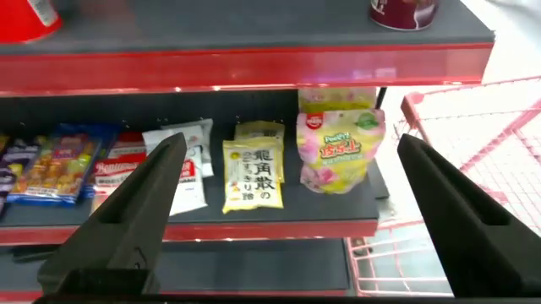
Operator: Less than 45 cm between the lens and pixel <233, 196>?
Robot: No.
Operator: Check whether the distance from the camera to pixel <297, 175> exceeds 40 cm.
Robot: Yes.
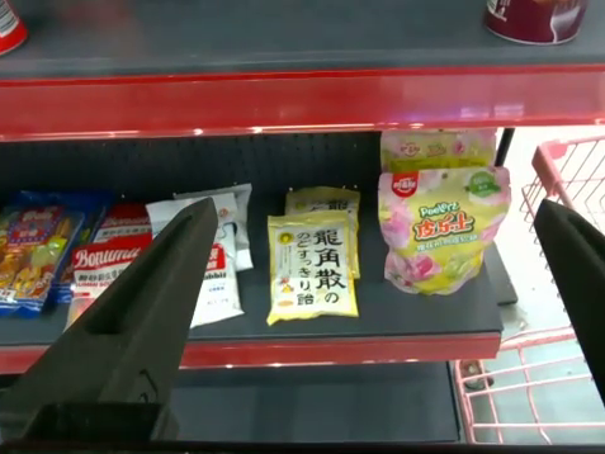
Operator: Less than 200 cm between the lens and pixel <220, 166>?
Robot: Yes.
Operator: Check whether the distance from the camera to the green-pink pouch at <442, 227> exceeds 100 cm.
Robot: No.
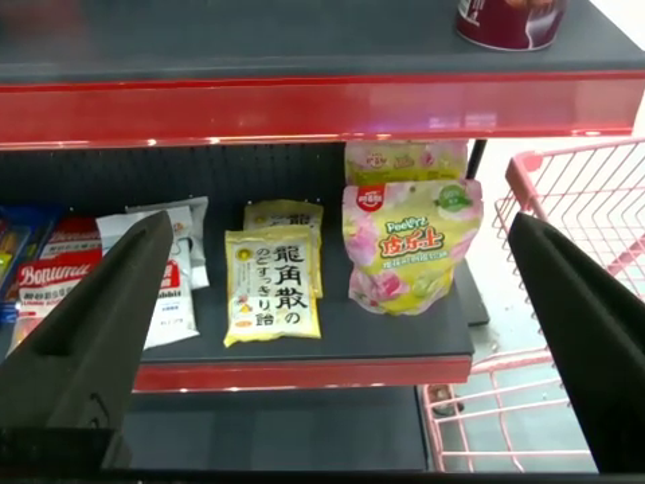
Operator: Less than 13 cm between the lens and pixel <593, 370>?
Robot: Yes.
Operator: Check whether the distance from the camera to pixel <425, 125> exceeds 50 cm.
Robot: No.
